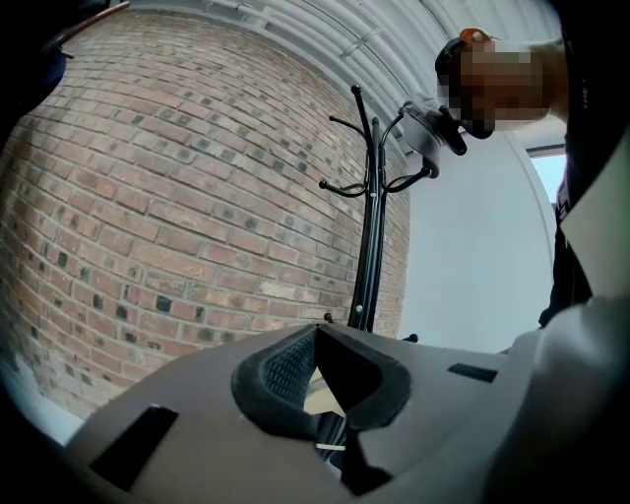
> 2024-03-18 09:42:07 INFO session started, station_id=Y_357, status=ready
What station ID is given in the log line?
Y_357
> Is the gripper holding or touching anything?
No, the gripper doesn't appear to be holding or touching anything.
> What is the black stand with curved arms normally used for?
Hanging coats and hats
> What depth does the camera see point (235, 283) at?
39.5 centimeters
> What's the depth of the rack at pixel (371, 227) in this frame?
30.5 centimeters
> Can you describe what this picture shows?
A wide-angle view from behind a gripper shows a black coat stand with a cap on it in front of a brick wall, with a person whose face is blurred at the upper right.
